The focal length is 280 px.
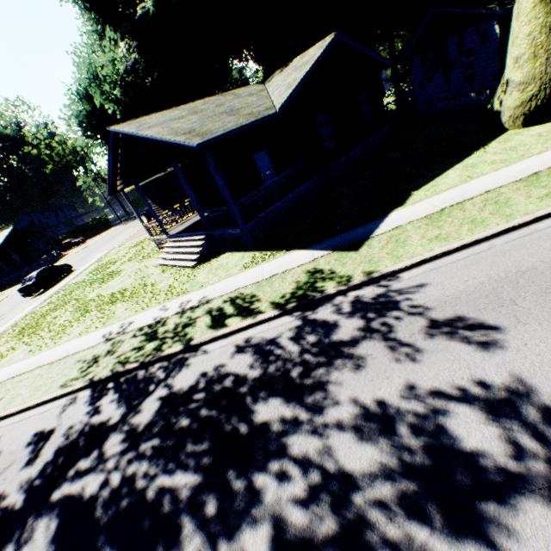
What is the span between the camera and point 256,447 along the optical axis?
4.24m

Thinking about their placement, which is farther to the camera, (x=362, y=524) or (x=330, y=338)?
(x=330, y=338)

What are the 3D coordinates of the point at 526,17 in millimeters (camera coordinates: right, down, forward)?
(9245, -9498, 10148)

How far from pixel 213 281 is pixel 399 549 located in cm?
904

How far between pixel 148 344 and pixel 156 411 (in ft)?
9.10

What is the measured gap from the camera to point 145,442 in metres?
5.20

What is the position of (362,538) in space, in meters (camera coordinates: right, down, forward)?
(0.92, 2.78, 2.91)

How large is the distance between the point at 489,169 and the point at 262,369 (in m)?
10.2

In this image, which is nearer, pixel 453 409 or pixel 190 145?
pixel 453 409

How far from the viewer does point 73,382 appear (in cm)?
798

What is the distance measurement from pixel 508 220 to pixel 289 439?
6794 millimetres

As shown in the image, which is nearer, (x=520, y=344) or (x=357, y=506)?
(x=357, y=506)

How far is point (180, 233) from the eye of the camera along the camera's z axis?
16188 millimetres

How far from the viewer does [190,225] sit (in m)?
17.3

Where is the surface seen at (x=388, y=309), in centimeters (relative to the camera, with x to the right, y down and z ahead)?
(232, 70, 565)

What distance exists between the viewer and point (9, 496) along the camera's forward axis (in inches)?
212

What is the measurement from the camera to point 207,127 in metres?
10.5

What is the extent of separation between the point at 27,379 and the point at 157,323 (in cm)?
499

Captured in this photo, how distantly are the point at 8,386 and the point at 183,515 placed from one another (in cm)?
982

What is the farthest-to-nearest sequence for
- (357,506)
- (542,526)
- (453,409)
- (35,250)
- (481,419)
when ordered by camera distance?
1. (35,250)
2. (453,409)
3. (481,419)
4. (357,506)
5. (542,526)

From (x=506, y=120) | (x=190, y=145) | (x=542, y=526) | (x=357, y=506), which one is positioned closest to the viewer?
(x=542, y=526)

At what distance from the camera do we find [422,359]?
14.4 ft

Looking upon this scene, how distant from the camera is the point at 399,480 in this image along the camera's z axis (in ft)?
10.5
